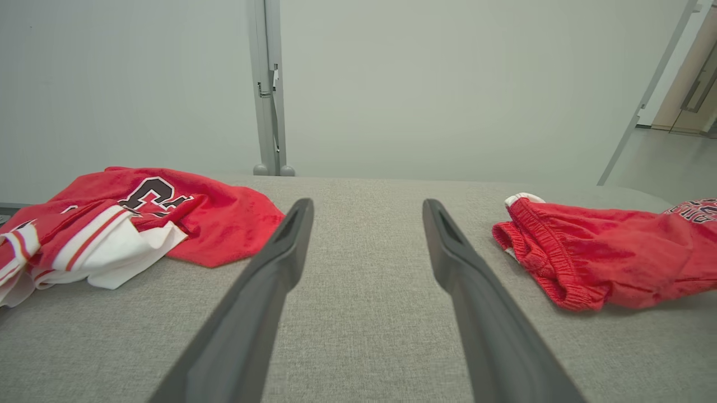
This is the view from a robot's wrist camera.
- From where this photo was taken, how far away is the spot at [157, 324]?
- approximately 191 mm
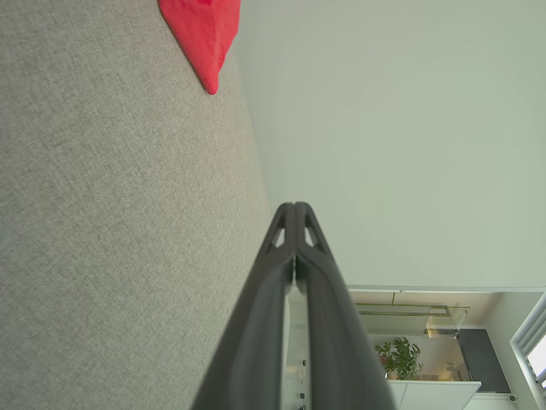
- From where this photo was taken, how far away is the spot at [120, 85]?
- approximately 161 mm
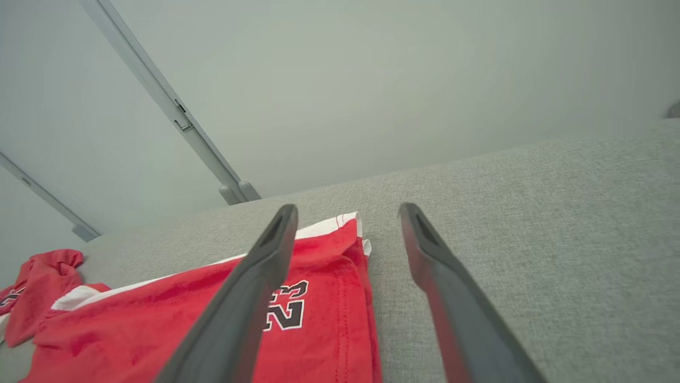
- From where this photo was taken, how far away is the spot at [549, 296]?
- approximately 136 mm
